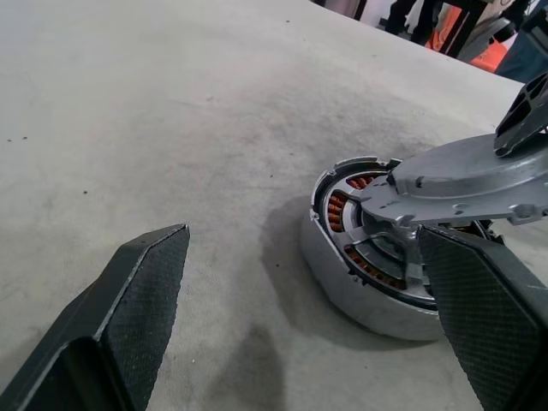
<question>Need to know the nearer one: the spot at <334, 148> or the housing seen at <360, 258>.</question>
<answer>the housing seen at <360, 258></answer>
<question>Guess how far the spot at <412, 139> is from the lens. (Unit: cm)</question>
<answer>approx. 27.6 centimeters</answer>
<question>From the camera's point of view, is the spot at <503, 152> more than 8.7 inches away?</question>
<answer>no</answer>
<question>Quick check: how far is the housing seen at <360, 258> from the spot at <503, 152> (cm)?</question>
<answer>approx. 6.8 centimeters</answer>
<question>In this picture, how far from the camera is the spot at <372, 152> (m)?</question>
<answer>approx. 0.245 meters</answer>
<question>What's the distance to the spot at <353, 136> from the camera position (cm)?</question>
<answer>approx. 25.5 centimeters</answer>
